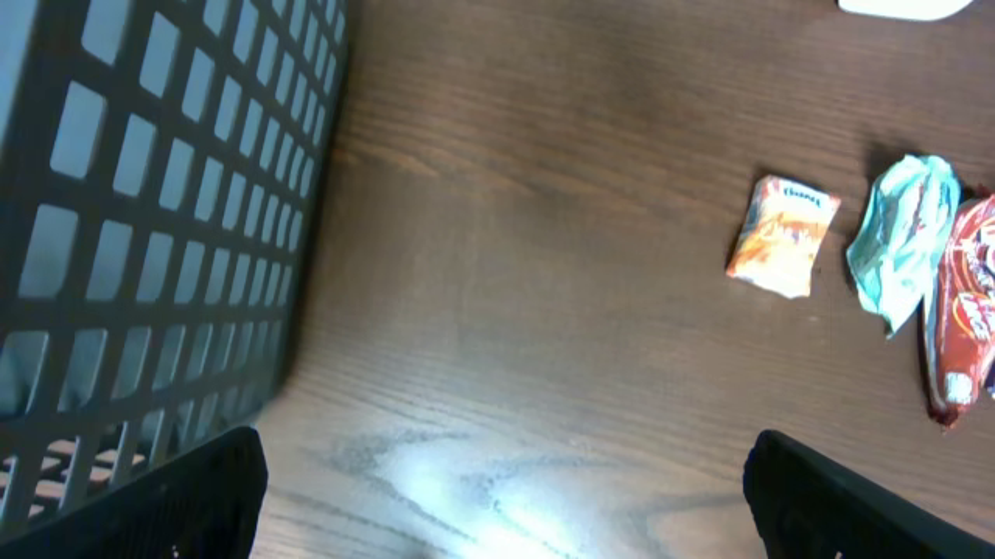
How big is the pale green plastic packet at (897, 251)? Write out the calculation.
True size: about 11.4 cm
Endpoints: (873, 310), (936, 157)
Size in the image = sqrt((936 - 873)^2 + (310 - 157)^2) = 165 px
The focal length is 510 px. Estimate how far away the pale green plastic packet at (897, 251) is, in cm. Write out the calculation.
Distance from the camera = focal length * true size / size in the image = 510 * 11.4 / 165 = 35.2 cm
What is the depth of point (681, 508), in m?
0.36
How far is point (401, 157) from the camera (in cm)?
38.4
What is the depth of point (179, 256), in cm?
20.2
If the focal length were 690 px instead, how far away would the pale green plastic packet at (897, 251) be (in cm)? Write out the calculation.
Distance from the camera = focal length * true size / size in the image = 690 * 11.4 / 165 = 47.7 cm
